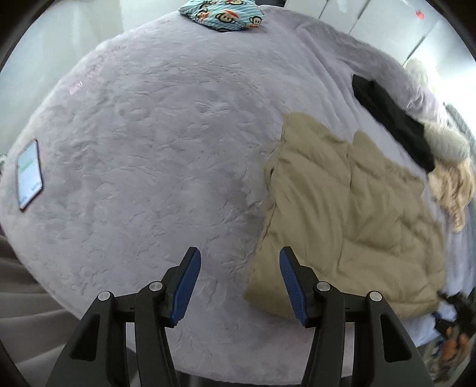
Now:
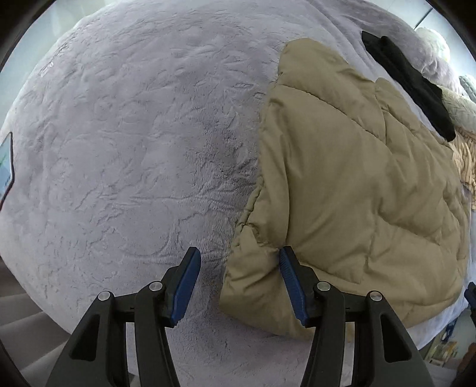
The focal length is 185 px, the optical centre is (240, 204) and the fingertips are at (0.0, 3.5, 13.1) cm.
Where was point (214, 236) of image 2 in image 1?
[231, 251]
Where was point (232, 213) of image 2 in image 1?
[244, 236]
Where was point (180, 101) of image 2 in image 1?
[207, 154]
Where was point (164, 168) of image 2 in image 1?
[197, 203]
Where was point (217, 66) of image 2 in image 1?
[233, 126]
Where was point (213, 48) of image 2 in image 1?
[229, 106]
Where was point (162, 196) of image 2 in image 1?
[195, 223]
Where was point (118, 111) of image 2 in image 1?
[157, 153]
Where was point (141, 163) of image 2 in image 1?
[179, 198]
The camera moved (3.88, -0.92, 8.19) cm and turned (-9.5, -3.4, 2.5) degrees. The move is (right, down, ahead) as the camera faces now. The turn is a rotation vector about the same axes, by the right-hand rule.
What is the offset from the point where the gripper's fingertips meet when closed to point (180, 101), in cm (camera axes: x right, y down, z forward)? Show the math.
Same point in image 1: (207, 154)
Lens distortion: too large to triangulate
Estimated depth: about 16.3 cm
Right of the camera: about -6.2 cm
Down from the camera: about -10.6 cm
From the fingertips = (right, down, depth) - fingertips = (-6.2, -10.6, 16.3) - (0.0, 3.5, 13.1) = (-6.2, -14.1, 3.2) cm
Would the fingertips close on that exact spot? no
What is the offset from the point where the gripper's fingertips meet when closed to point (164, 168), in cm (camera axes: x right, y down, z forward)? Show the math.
Same point in image 1: (197, 203)
Lens distortion: too large to triangulate
Estimated depth: about 14.8 cm
Right of the camera: about -6.5 cm
Down from the camera: about -3.1 cm
From the fingertips = (right, down, depth) - fingertips = (-6.5, -3.1, 14.8) - (0.0, 3.5, 13.1) = (-6.5, -6.6, 1.7) cm
Would the fingertips close on that exact spot? no
